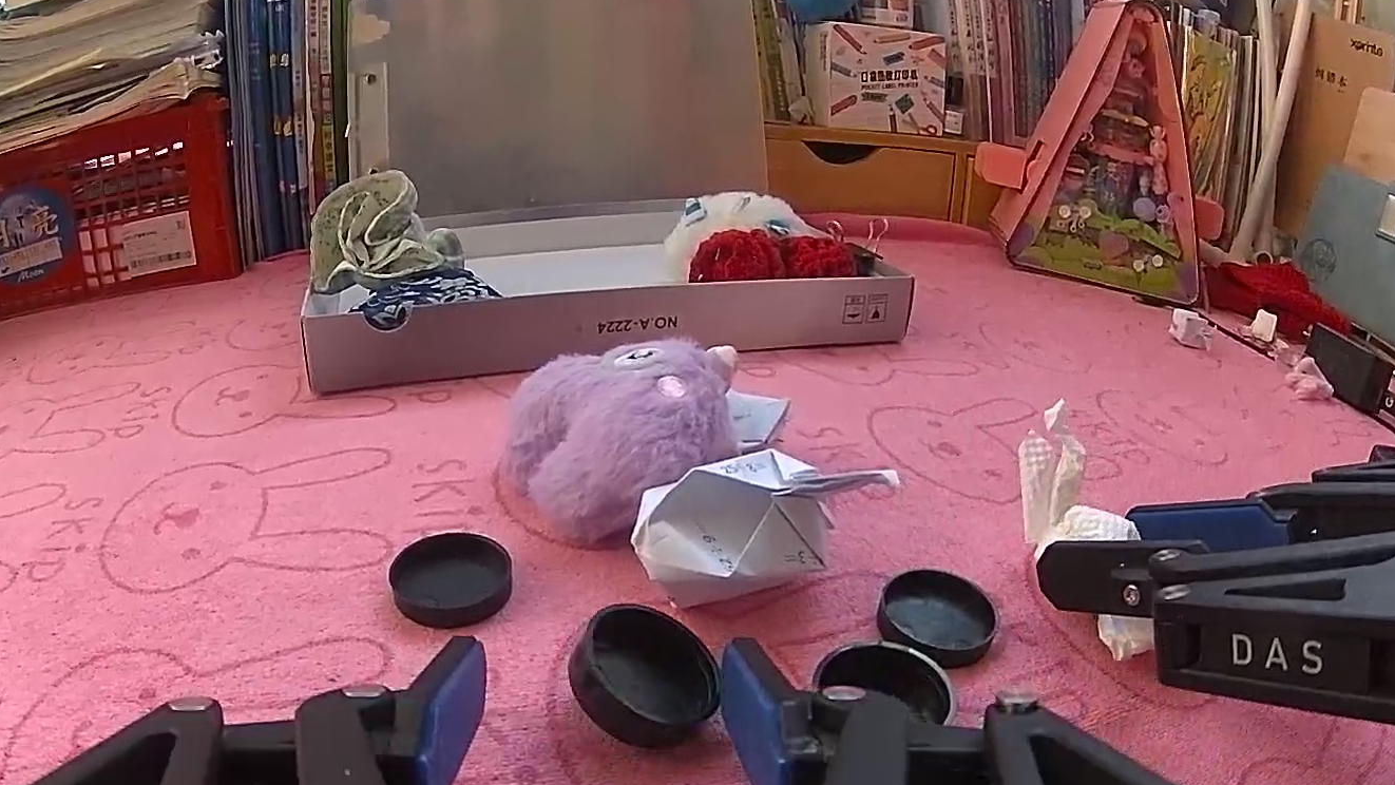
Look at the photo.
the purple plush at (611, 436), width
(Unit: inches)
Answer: 3.0 inches
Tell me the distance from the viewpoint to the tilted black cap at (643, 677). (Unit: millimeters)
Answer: 163 millimeters
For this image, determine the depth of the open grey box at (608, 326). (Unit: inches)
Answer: 13.7 inches
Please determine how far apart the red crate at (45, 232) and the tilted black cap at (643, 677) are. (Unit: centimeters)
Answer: 61.0 centimeters
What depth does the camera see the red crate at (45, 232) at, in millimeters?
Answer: 494 millimeters
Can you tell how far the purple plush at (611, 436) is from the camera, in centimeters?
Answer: 22.0 centimeters
